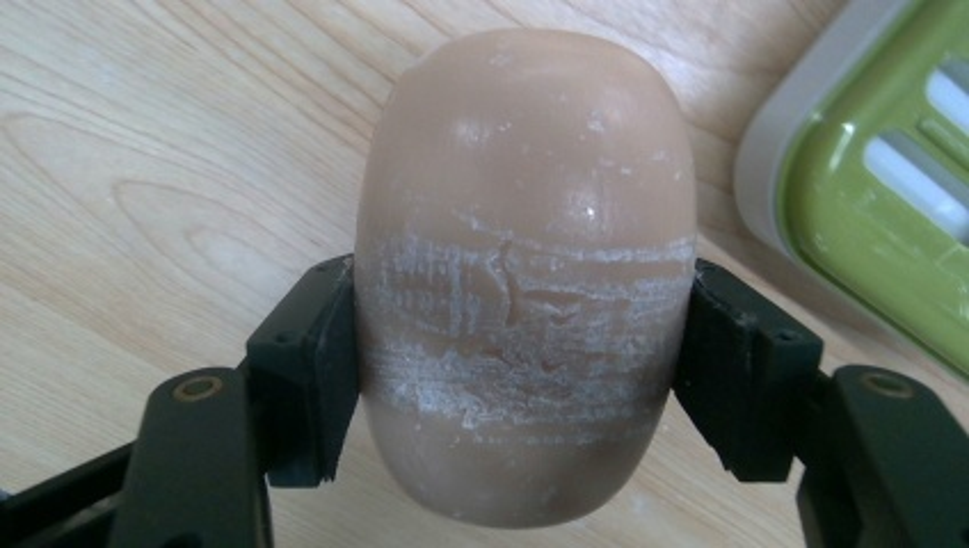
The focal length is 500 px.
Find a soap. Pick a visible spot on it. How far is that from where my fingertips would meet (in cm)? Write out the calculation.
Where the fingertips would meet: at (522, 302), depth ~ 11.2 cm
Soap: at (522, 263), depth ~ 6.8 cm
Forward = object depth - fingertip depth = 6.8 - 11.2 = -4.4 cm
Right of the fingertips ~ -0.4 cm
Down from the fingertips ~ -0.8 cm
Total distance = sqrt(forward**2 + right**2 + down**2) = sqrt((-4.4)**2 + (-0.4)**2 + (-0.8)**2) = 4.5 cm
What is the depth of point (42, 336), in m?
0.150
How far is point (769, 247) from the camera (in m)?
0.132
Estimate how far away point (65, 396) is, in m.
0.158
